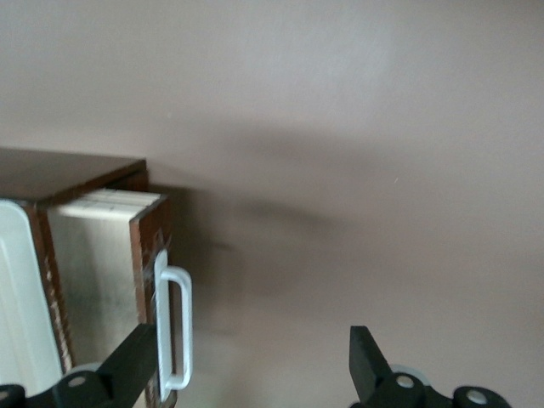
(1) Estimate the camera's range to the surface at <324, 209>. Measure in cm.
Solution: It's roughly 49.1 centimetres from the lens.
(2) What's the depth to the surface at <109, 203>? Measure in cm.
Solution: Roughly 34.9 centimetres from the viewpoint.
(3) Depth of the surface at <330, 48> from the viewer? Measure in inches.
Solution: 16.3 inches or so.
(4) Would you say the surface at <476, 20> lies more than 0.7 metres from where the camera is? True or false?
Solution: False
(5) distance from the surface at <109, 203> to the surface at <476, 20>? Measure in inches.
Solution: Estimated: 18.5 inches.
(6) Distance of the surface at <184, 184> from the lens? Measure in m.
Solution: I'd estimate 0.501 metres.
